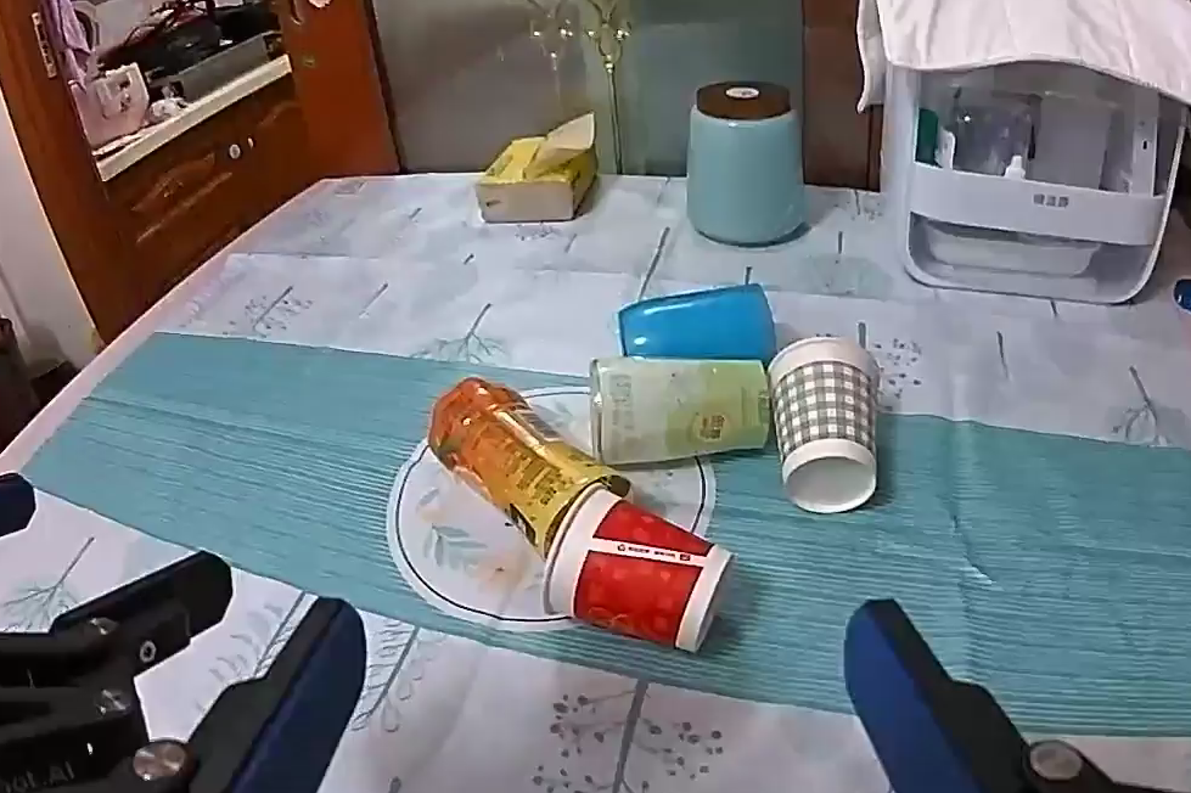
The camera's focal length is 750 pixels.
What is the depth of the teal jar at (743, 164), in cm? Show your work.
Actual size ≈ 10.5 cm
Opposite edges: (687, 164), (801, 164)
Size in pixels = 801 - 687 = 114 px
Depth = focal length × actual size / size in pixels = 750 × 10.5 / 114 = 69.1 cm
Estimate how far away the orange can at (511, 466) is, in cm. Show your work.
Actual size ≈ 5.3 cm
Opposite edges: (484, 497), (549, 427)
Size in pixels = √((549 - 484)² + (497 - 427)²) = 96 px
Depth = focal length × actual size / size in pixels = 750 × 5.3 / 96 = 41.4 cm
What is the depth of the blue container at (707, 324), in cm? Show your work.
Actual size ≈ 10.6 cm
Opposite edges: (618, 316), (774, 324)
Size in pixels = √((774 - 618)² + (324 - 316)²) = 156 px
Depth = focal length × actual size / size in pixels = 750 × 10.6 / 156 = 51.0 cm
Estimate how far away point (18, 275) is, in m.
1.348
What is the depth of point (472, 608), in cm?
39.9
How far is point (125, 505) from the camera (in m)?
0.483
